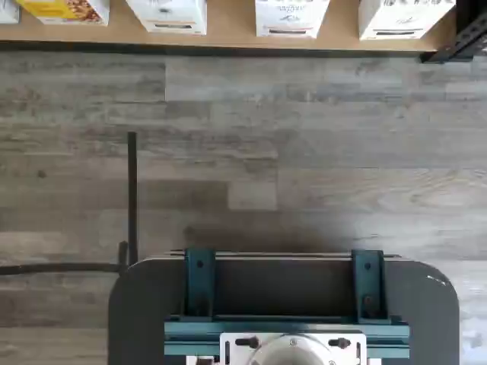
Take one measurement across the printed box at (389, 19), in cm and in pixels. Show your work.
Actual size ≈ 14.4 cm
Edges: (359, 19), (439, 19)
Apparent size = 439 − 359 = 80 px
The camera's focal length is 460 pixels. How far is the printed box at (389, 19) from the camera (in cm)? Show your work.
Distance = focal length × actual size / apparent size = 460 × 14.4 / 80 = 82.8 cm
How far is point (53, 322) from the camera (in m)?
1.003
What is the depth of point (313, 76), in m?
0.988
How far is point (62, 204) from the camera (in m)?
1.002
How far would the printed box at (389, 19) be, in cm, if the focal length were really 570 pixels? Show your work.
Distance = focal length × actual size / apparent size = 570 × 14.4 / 80 = 102.6 cm
